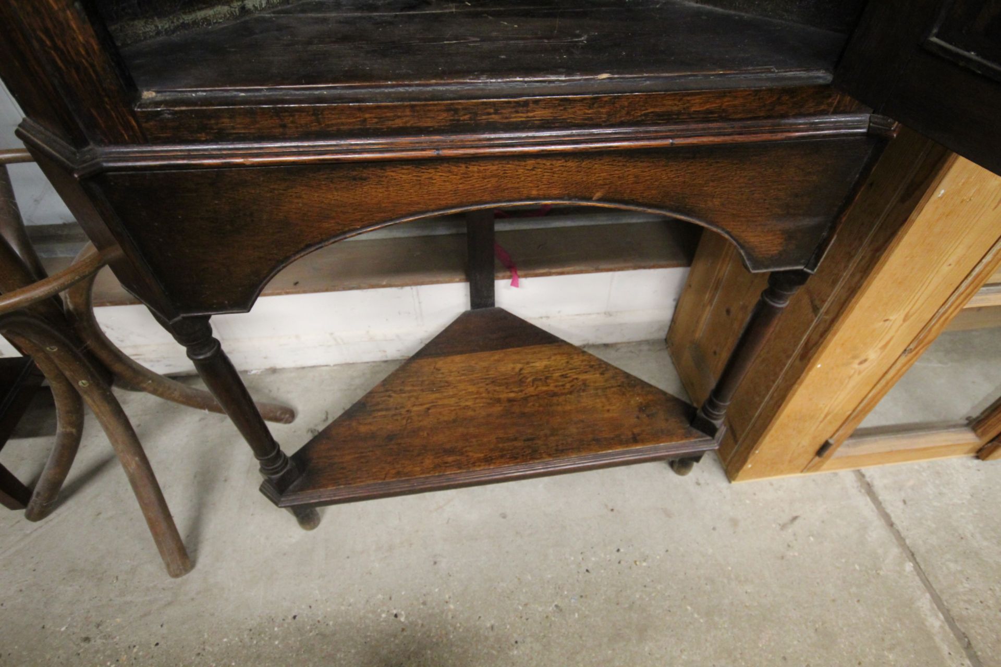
When the wooden plank at (449, 260) and the triangular lower shelf at (489, 416) are compared by distance to the camera, the closer is the triangular lower shelf.
Of the central support post at (479, 257) and the oak veneer panel at (379, 195), the more remote from the camera is the central support post.
The range from the camera to the bentwood chair leg at (138, 370) is 94.9 cm.
Ranking the turned wooden leg at (238, 407) and the point at (562, 239) by depth, the farther comes out as the point at (562, 239).
The camera is separated from the point at (992, 386) by 103.4 cm.
In camera coordinates, the point at (492, 333) has a depth of 111.4 cm.
The segment joining the triangular lower shelf at (489, 416) and the wooden plank at (449, 260) has a length of 30.8 cm.
The scene depth at the point at (269, 133) is 53.6 cm.
